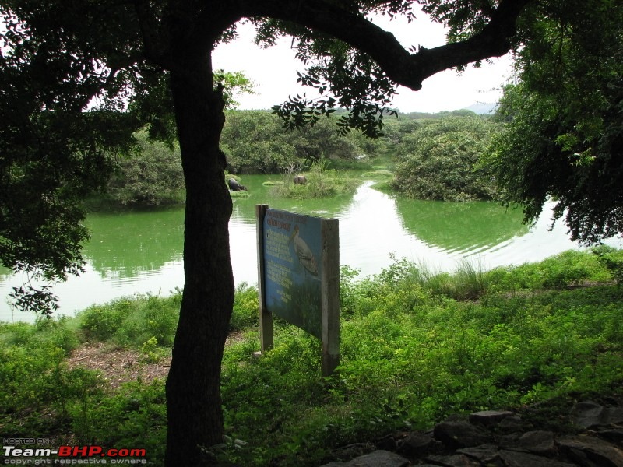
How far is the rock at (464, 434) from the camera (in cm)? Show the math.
Edge pixels: (434, 437), (487, 434)
True span: about 28.7 cm
Span in the image = sqrt((487 - 434)^2 + (437 - 434)^2) = 53 px
Focal length: about 500 px
Distance = focal length * true span / span in the image = 500 * 28.7 / 53 = 270.8 cm
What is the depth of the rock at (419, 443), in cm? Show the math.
Edge pixels: (398, 444), (436, 444)
True span: about 20.5 cm
Span in the image = 436 - 398 = 38 px
Distance = focal length * true span / span in the image = 500 * 20.5 / 38 = 269.7 cm
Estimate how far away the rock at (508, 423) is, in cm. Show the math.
Edge pixels: (497, 424), (522, 424)
True span: about 14.3 cm
Span in the image = 522 - 497 = 25 px
Distance = focal length * true span / span in the image = 500 * 14.3 / 25 = 286.0 cm
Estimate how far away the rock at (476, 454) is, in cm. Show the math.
Edge pixels: (456, 451), (498, 456)
True span: about 21.2 cm
Span in the image = sqrt((498 - 456)^2 + (456 - 451)^2) = 42 px
Distance = focal length * true span / span in the image = 500 * 21.2 / 42 = 252.4 cm
